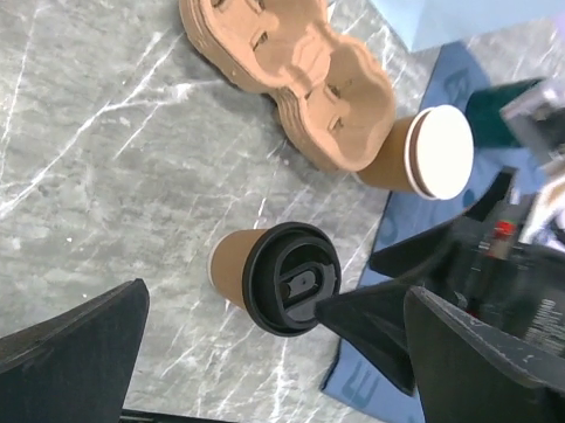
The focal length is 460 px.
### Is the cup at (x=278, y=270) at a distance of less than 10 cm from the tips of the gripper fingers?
no

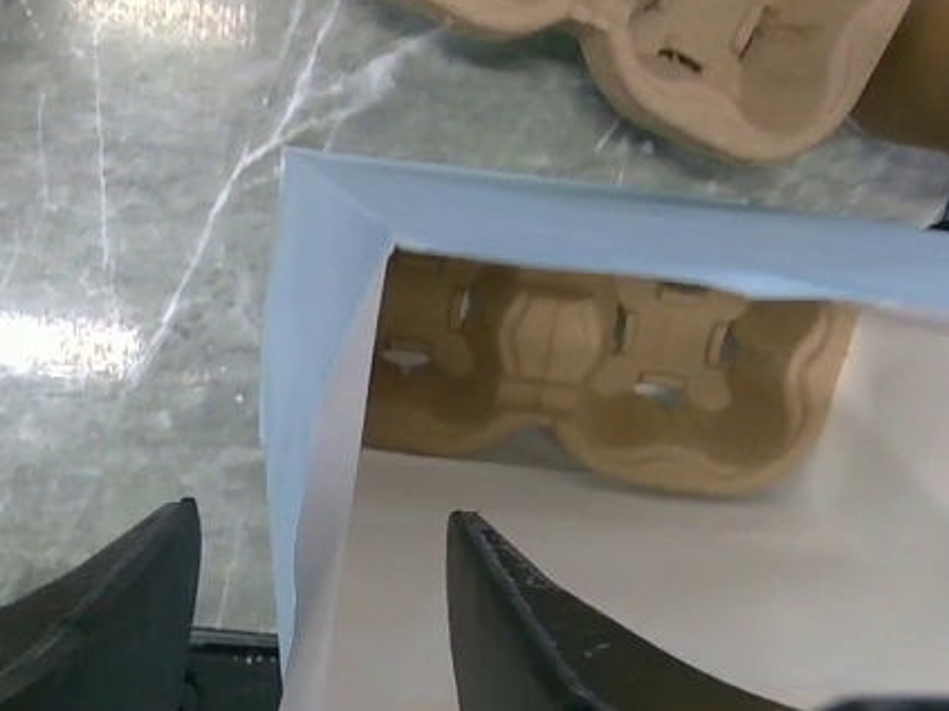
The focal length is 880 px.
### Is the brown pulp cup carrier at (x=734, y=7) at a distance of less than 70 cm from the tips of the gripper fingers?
yes

